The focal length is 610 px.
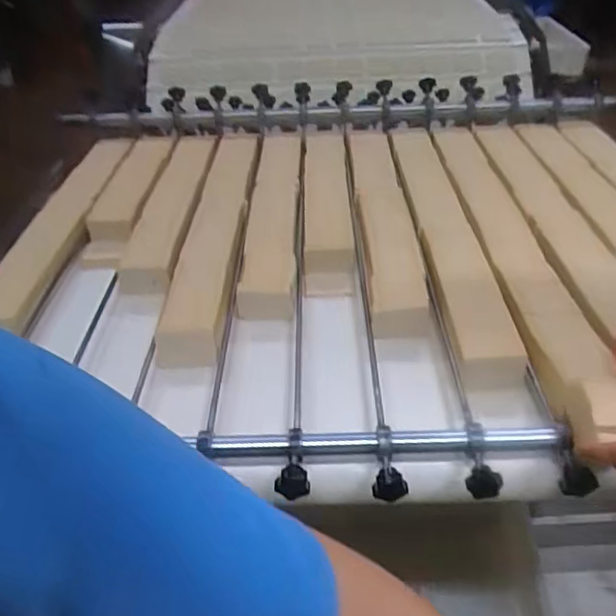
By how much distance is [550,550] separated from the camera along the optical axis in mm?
1528

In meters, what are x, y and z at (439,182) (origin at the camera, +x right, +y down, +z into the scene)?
(0.232, -0.221, 1.074)

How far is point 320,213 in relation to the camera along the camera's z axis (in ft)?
3.869

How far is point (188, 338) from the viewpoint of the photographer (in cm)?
83.3

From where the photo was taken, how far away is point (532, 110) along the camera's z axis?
1.303m

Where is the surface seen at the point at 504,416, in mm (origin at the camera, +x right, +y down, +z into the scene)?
(241, 133, 747)

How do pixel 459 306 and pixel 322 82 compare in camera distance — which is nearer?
pixel 459 306

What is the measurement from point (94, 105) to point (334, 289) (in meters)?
0.750

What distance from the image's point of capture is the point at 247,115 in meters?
1.371

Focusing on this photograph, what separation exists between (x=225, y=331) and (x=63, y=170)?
65.1cm

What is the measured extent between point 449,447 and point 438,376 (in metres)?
0.153

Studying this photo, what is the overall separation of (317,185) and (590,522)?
1.044m

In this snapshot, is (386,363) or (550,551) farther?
(550,551)

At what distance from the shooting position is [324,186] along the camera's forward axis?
1.161m

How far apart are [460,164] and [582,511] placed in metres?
0.907

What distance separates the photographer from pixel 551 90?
125.7 centimetres

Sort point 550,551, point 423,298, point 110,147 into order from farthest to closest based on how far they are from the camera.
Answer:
point 550,551
point 110,147
point 423,298

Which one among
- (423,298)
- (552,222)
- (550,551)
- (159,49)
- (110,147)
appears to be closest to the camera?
(423,298)

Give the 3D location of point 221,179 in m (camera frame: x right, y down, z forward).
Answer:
(-0.165, -0.246, 1.163)

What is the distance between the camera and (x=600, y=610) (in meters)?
1.448

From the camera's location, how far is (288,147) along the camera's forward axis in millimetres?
1234

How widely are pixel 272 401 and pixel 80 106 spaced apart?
0.855m

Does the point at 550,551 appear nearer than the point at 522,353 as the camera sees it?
No
